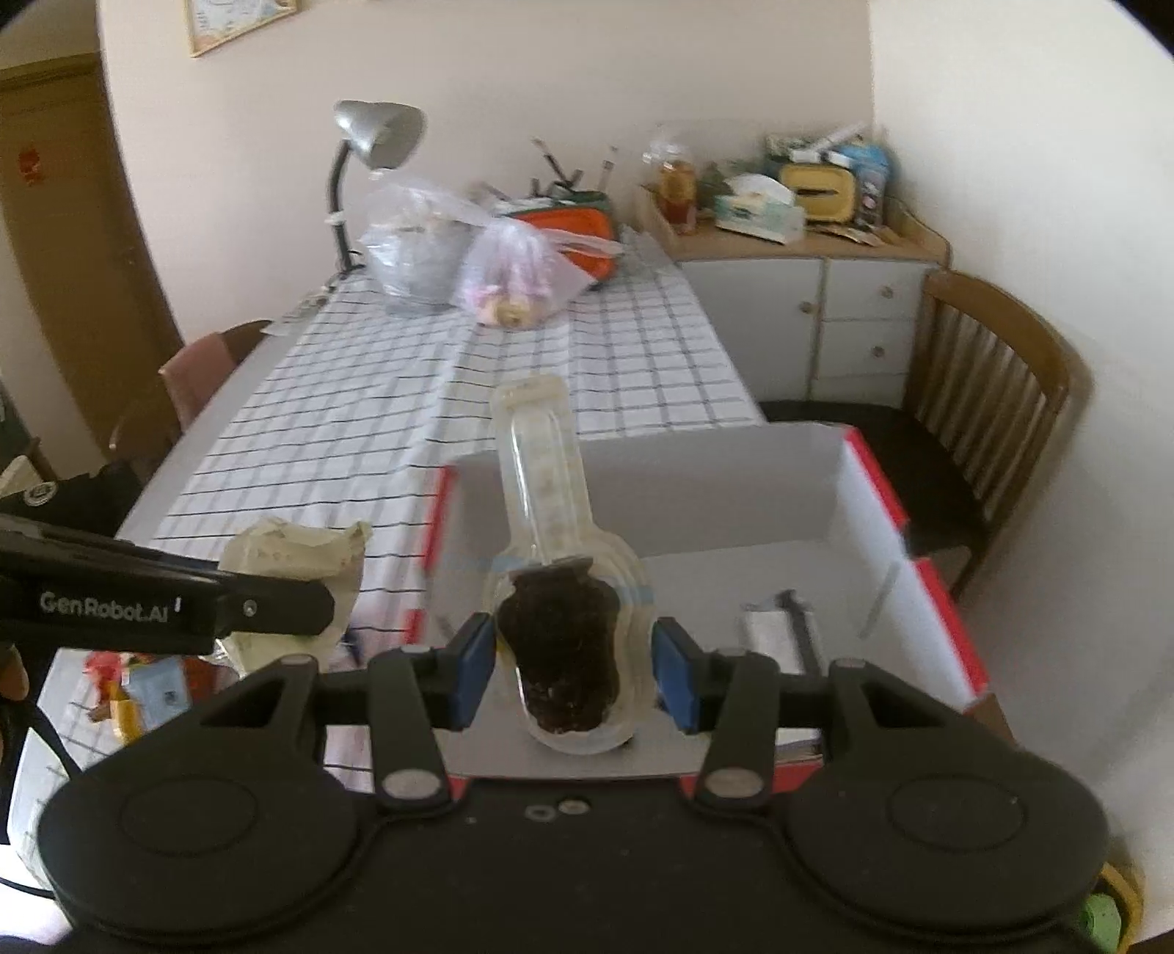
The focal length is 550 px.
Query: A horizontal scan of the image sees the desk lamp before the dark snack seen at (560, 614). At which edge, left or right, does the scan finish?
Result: right
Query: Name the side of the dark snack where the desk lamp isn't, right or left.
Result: right
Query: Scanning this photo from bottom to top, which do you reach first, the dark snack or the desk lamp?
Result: the dark snack
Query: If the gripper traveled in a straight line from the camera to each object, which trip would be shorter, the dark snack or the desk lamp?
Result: the dark snack
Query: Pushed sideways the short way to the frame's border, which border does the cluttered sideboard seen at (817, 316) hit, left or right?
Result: right
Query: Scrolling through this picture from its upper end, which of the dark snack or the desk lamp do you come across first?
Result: the desk lamp
